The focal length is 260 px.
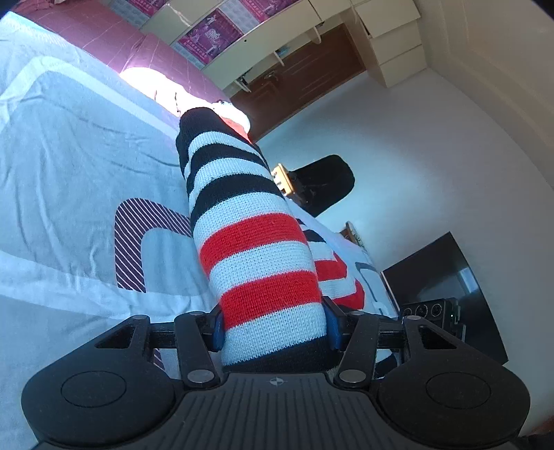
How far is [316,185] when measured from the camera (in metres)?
2.88

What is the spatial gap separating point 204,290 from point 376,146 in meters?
2.98

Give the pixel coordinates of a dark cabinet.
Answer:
[440, 277]

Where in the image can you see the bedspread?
(69,166)

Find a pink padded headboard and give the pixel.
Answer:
[103, 31]

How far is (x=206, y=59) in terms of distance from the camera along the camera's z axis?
200.6 cm

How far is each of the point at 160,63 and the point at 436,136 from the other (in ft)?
8.87

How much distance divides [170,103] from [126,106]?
2.698ft

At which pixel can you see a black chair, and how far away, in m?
[325,180], 2.867 m

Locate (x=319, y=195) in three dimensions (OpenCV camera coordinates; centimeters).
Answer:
(49.8, -47.8, 288.1)

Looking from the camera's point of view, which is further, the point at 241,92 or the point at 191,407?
the point at 241,92

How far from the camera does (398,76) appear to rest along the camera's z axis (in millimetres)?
2595

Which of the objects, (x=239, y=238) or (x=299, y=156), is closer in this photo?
(x=239, y=238)

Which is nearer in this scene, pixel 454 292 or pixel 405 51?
pixel 454 292

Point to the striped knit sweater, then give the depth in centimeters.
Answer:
(256, 249), 14.6 centimeters

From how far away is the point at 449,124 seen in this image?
2.23 m

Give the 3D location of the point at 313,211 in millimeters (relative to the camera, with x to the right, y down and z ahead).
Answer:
(438, -303, 2947)

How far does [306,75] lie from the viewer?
293.5 centimetres

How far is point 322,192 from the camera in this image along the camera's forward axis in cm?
287.0

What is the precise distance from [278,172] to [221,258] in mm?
2716

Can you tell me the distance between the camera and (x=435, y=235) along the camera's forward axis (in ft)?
7.06

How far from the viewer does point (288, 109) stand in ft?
11.07
